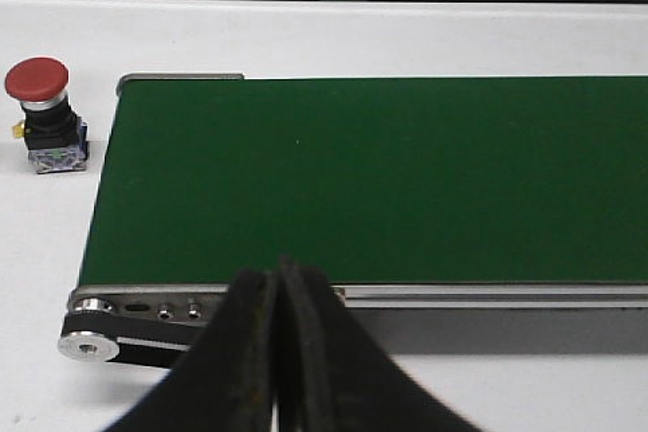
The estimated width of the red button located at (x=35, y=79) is 4 cm.
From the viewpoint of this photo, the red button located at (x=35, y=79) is 41 cm away.
